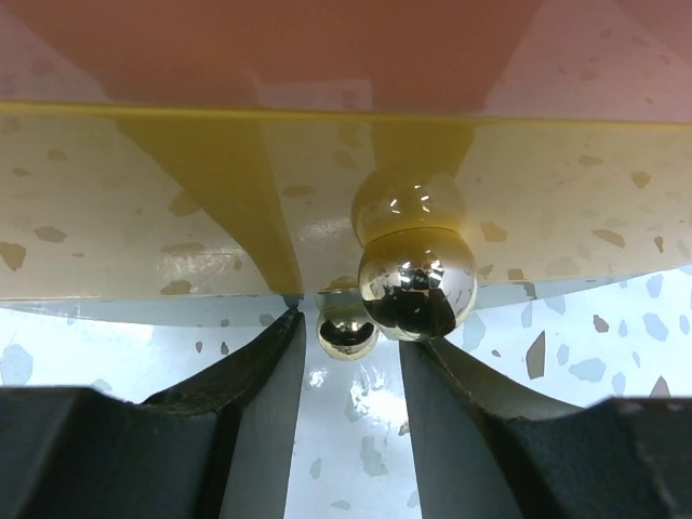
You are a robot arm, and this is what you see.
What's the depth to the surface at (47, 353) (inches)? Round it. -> That's 7 inches.
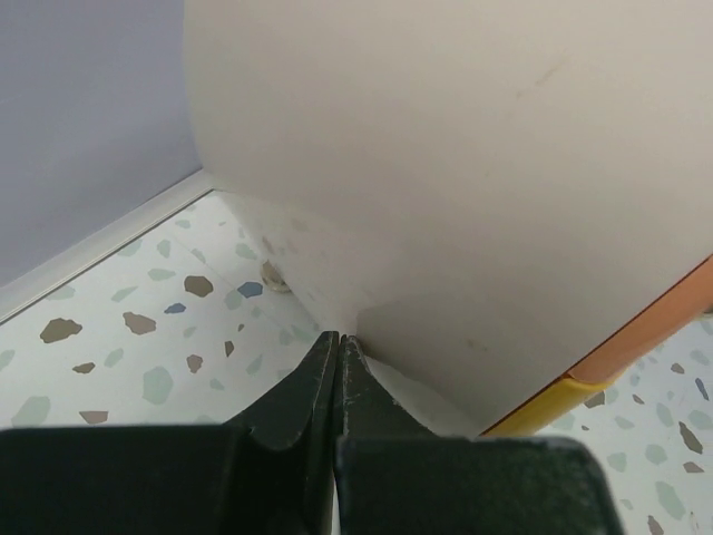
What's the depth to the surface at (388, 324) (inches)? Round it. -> That's 5 inches.
